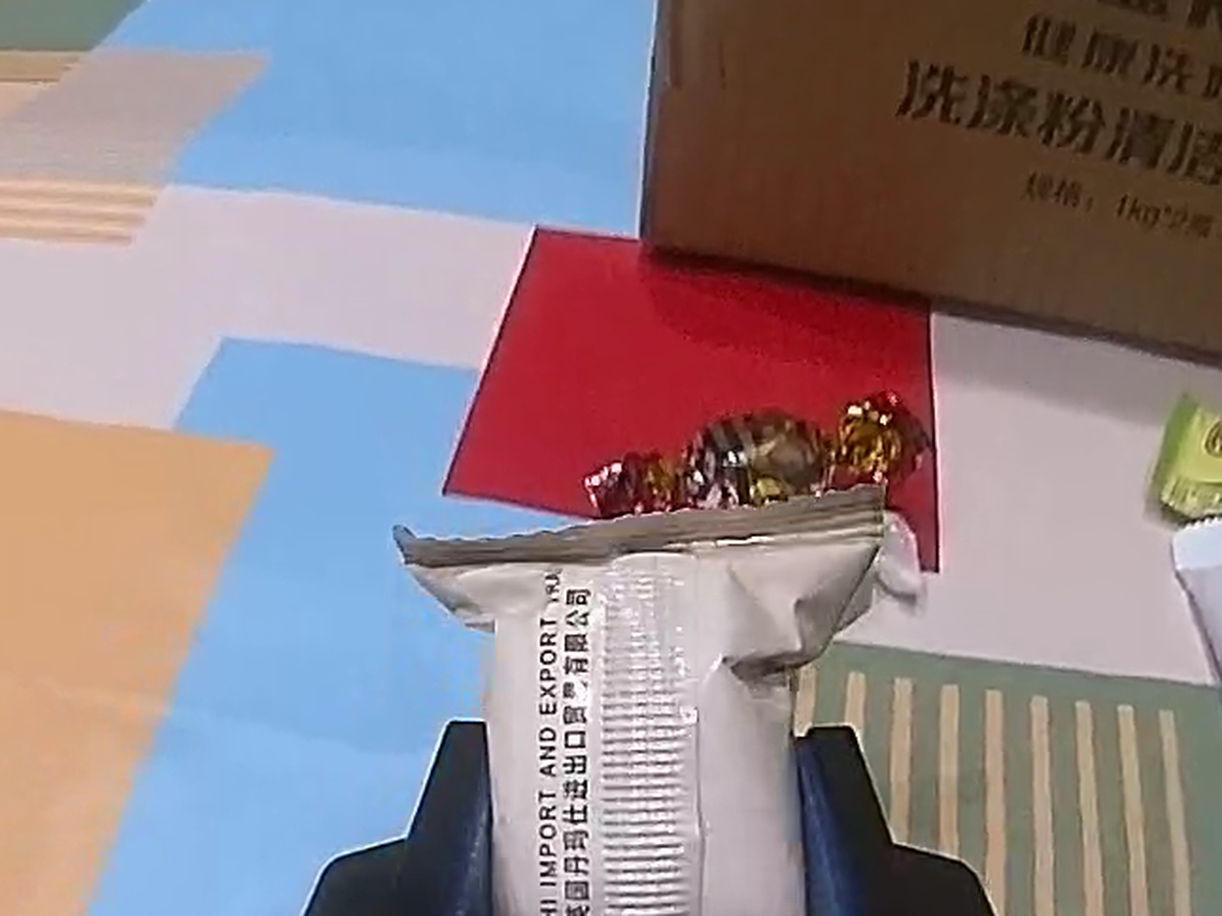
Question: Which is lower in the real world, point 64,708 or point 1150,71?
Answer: point 64,708

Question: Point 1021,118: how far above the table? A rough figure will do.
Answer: 0.06 m

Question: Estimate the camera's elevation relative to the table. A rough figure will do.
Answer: 0.17 m

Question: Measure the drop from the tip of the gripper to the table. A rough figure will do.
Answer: 0.05 m

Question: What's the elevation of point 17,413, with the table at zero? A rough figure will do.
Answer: 0.00 m

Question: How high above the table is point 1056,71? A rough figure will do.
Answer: 0.07 m

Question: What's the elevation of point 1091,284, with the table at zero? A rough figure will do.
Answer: 0.02 m

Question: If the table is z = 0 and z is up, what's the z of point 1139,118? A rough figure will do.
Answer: 0.06 m

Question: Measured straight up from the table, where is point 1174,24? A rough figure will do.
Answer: 0.09 m

